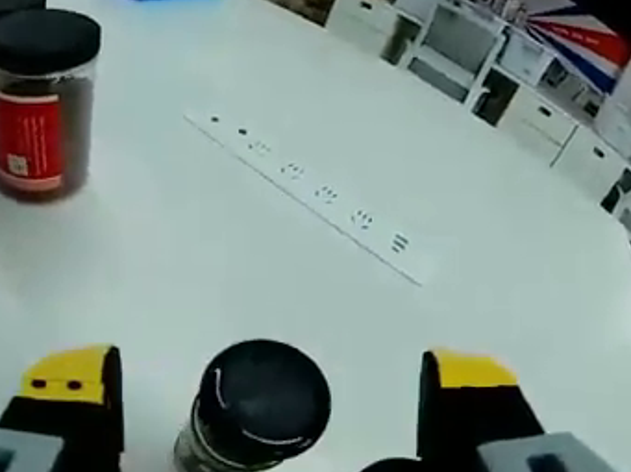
Input: Compute the depth of the red-labelled jar seen at (41,106) in camera coordinates. I need it in millimeters.
Output: 184
Input: camera to the white table seen at (161,258) distance pls
I need it in millimeters.
Output: 258
Input: Relative to the camera, is the small black-capped bottle seen at (254,409) nearer than the recessed power strip seen at (309,193)?
Output: Yes
Input: How far is the recessed power strip seen at (309,193) to the small black-capped bottle seen at (254,409) in millimeters?
Output: 284
Input: How much distance lies between the red-labelled jar seen at (41,106) and the white table seen at (161,258), point to point in millimeters?
Output: 131
